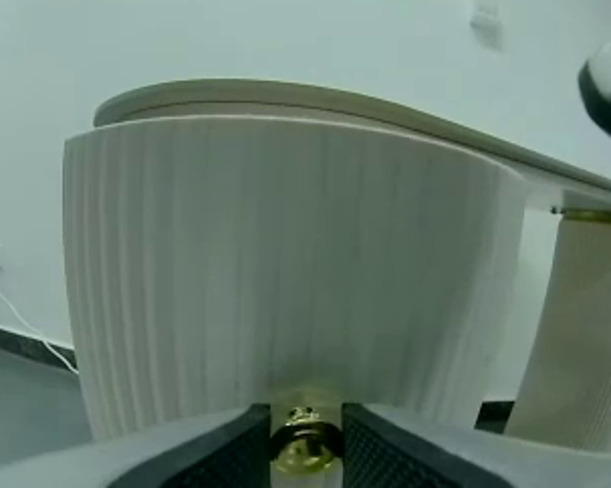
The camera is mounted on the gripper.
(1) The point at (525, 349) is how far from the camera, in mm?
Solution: 878 millimeters
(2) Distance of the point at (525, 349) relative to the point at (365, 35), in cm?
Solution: 114.9 centimeters
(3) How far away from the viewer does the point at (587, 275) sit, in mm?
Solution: 470 millimeters
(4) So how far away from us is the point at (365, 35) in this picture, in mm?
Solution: 789 millimeters
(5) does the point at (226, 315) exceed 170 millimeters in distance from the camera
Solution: no
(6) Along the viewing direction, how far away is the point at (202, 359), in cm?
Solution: 10.4 centimeters
